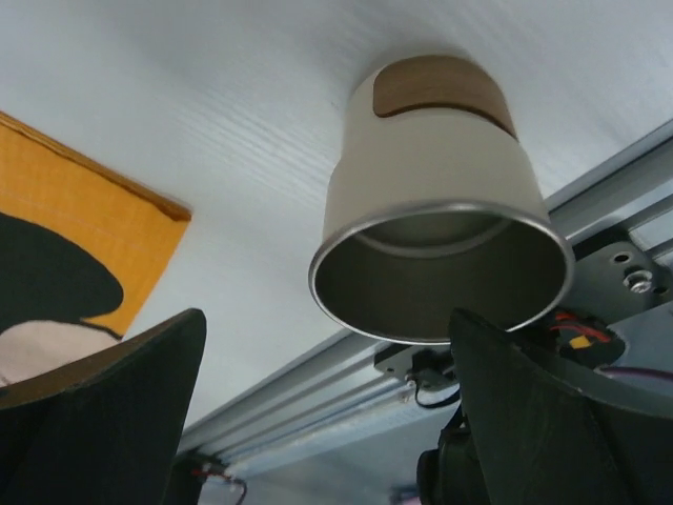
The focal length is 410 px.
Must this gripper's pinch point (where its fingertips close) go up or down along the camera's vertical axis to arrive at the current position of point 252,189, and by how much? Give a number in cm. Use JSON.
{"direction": "up", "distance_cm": 5.4}

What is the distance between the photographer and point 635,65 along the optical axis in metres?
0.15

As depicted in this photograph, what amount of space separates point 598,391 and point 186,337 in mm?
110

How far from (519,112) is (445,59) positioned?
0.04m

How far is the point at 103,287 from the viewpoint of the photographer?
286 millimetres

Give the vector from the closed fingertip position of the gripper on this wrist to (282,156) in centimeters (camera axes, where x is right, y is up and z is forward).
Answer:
(-2.1, 6.7, 4.3)

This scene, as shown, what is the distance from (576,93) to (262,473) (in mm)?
666

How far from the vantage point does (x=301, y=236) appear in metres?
0.23

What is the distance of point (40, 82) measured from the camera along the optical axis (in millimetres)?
173

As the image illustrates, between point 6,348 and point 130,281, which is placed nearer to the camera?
point 130,281

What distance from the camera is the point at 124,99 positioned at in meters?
0.17

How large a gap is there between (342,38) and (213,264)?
0.521 ft

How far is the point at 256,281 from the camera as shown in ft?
0.88

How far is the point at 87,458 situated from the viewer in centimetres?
7.8

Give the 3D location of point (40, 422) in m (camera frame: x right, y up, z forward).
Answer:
(-0.047, -0.027, 0.065)

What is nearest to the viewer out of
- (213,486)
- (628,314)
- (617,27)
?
(617,27)

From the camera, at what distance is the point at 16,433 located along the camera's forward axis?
0.06 metres

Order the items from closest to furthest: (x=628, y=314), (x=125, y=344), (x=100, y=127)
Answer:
(x=125, y=344), (x=100, y=127), (x=628, y=314)

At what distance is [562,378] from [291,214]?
6.32 inches

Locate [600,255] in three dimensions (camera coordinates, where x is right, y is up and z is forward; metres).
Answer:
(0.139, 0.001, 0.215)

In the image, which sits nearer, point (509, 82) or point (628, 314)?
point (509, 82)

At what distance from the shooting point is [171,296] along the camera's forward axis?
29.0 centimetres

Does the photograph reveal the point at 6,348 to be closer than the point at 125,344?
No

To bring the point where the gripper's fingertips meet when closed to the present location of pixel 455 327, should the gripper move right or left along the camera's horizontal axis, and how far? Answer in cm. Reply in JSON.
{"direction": "right", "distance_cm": 4.5}

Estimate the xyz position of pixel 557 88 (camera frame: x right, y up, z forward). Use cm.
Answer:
(8.5, 6.5, 15.7)

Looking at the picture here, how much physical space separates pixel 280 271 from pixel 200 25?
14.5 cm

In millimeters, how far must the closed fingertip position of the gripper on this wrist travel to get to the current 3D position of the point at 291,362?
221
